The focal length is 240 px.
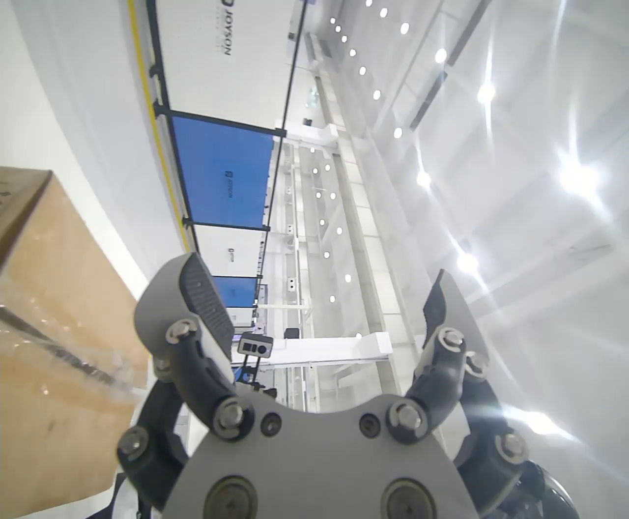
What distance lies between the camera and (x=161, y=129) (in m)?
2.118

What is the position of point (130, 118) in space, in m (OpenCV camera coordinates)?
(-1.391, -1.025, 1.618)

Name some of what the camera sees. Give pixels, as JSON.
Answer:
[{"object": "box", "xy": [54, 313]}]

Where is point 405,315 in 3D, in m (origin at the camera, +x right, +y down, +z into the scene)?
(2.037, 1.365, 5.665)

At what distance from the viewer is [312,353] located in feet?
16.785

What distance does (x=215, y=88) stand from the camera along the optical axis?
1.937m

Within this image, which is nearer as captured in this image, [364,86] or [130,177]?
[130,177]

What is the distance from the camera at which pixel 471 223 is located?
4331mm

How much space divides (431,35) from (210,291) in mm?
7277

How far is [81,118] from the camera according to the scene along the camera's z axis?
1170mm

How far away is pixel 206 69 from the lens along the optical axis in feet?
5.960

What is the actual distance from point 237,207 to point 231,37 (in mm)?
1702

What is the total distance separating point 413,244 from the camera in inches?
217.09

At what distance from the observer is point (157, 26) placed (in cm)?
154.9

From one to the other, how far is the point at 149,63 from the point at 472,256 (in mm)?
5142

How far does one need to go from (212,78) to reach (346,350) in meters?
5.166

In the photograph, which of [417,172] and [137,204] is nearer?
[137,204]
